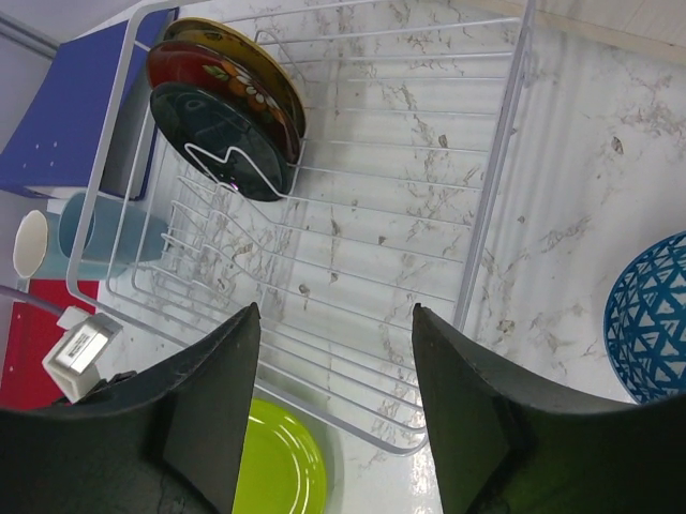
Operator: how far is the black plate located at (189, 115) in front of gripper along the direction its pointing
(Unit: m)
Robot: 0.255
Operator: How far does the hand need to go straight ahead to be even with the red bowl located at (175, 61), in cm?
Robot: 26.3
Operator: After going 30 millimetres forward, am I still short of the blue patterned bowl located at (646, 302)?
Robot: Yes
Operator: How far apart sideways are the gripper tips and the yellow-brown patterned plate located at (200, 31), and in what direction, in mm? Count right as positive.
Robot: -109
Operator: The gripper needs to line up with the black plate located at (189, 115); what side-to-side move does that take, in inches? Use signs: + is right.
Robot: -5.1
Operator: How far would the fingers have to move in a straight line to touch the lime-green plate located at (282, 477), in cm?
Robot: 30.3
